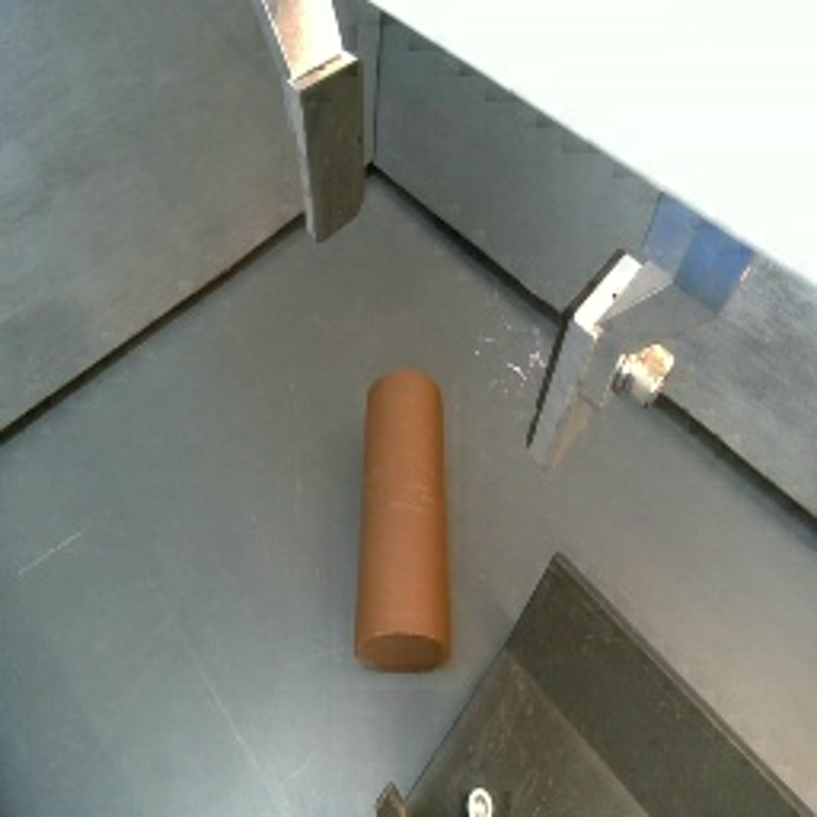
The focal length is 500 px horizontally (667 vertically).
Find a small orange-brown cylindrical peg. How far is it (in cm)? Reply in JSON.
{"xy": [403, 524], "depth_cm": 21.2}
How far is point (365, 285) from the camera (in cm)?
33.8
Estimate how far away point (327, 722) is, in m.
0.213
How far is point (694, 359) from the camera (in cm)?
27.5
